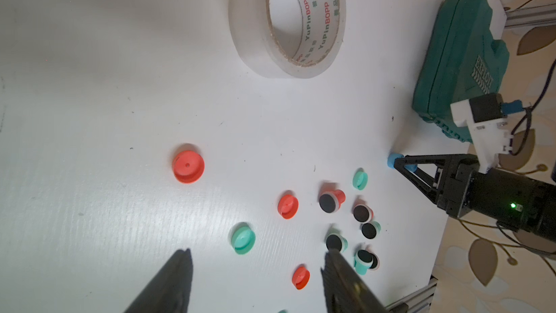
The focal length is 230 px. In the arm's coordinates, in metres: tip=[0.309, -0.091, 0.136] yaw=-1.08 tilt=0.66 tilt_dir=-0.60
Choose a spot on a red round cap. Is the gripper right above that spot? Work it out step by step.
Red round cap: at (188, 164)
Spot straight below the gripper: (178, 175)
Error right in the image: about 0.009 m
Error up in the image: about 0.008 m
Image right, in the arm's axes = (cos(yaw), sin(yaw)) = (cos(-1.08), sin(-1.08)) = (0.471, -0.882)
Image up, in the arm's axes = (-sin(yaw), cos(yaw)) = (0.882, 0.471)
Move = error right * image right + error up * image up = 0.009 * (0.471, -0.882) + 0.008 * (0.882, 0.471) = (0.011, -0.004) m
New position = tip + move = (0.309, -0.091) + (0.011, -0.004) = (0.320, -0.095) m
Length of the move = sqrt(0.011^2 + (-0.004)^2) = 0.012 m
Lined up (within 0.02 m)? 0.012 < 0.02, so yes
